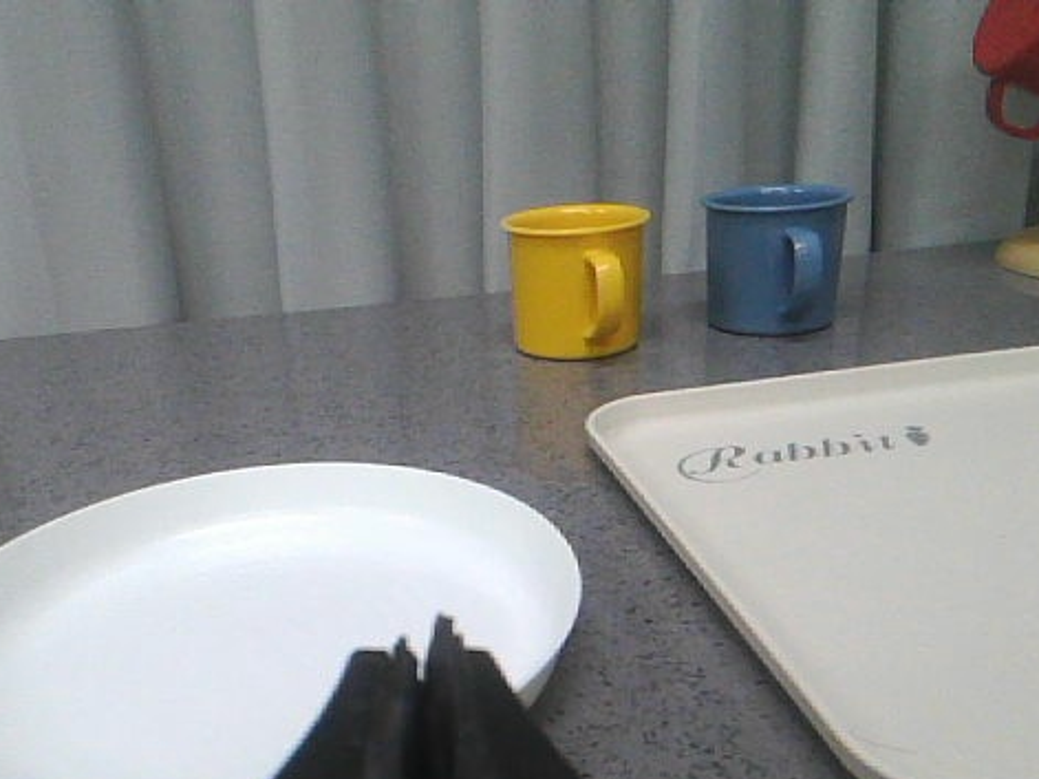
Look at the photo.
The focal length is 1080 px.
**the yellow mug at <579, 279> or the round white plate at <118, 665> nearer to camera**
The round white plate.

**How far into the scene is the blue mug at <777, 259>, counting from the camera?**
About 55.7 centimetres.

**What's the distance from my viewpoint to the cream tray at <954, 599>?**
About 30.6 centimetres.

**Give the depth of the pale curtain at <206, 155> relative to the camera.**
About 69.3 centimetres.

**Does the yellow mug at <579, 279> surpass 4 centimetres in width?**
Yes.

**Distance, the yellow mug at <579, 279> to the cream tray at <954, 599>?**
About 28.3 centimetres.

